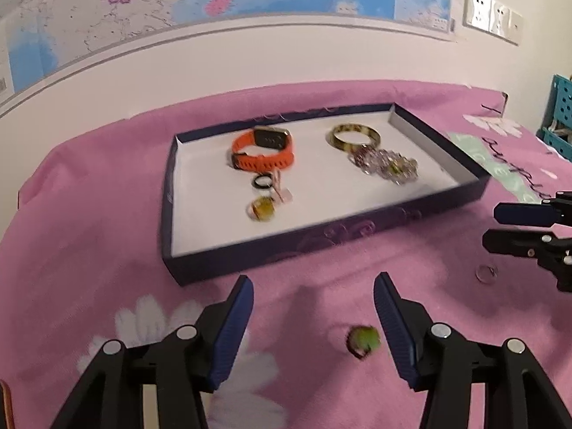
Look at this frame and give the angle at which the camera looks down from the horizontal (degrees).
43
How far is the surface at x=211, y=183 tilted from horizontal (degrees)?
2
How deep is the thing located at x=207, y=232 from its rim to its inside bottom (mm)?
29
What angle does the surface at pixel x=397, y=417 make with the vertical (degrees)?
90
